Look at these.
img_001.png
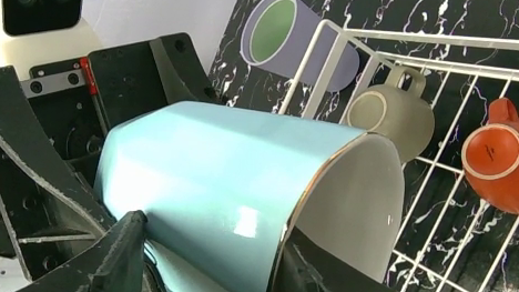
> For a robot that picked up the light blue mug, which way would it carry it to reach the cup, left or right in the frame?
Right
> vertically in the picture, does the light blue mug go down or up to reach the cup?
Up
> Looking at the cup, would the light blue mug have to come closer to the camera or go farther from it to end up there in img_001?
Farther
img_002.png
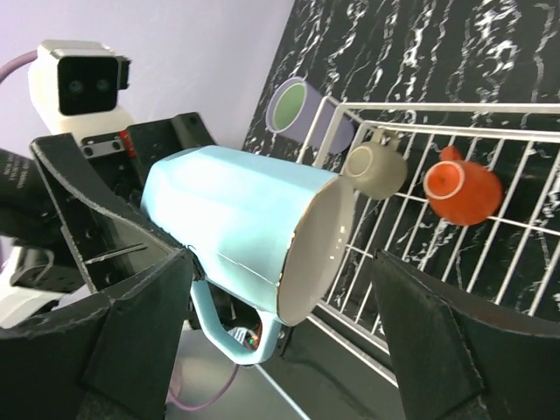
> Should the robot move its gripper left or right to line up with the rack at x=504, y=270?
Right
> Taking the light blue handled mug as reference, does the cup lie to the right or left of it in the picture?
Right
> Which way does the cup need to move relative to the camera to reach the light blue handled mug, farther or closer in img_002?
Closer
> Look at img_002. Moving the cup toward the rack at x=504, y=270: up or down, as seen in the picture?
Down
